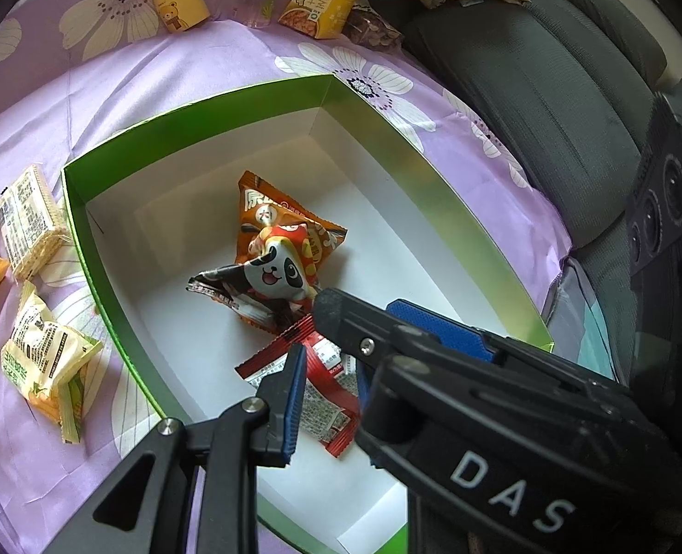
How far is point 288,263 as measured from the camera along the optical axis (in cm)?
14.1

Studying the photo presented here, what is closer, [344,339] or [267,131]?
[344,339]

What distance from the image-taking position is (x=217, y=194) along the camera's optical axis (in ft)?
0.621

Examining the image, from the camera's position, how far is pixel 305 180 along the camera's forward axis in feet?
0.734

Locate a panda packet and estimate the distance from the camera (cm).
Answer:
(274, 270), 13.6 cm

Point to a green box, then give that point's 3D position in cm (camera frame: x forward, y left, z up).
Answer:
(197, 107), at (13.1, 8.5, 10.1)

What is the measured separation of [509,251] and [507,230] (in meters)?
0.036

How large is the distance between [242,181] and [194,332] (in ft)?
0.329

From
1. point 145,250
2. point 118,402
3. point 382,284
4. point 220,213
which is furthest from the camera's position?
point 382,284

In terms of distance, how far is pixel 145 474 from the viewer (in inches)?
1.88

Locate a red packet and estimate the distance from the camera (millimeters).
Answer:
[322, 408], 148 millimeters

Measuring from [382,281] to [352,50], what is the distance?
0.429 metres

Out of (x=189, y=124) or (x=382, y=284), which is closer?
(x=189, y=124)

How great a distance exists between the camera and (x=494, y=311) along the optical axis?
20.3 cm

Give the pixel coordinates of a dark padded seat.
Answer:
(543, 94)

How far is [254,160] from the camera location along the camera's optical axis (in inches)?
8.31

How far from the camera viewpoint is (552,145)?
1.372 ft

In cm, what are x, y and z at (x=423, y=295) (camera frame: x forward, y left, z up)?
(22.7, -6.8, -1.5)

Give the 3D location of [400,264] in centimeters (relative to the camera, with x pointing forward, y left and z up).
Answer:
(22.9, -4.9, 1.0)

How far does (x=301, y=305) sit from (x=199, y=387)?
0.080m

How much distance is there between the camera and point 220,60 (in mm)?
241

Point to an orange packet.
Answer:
(262, 201)
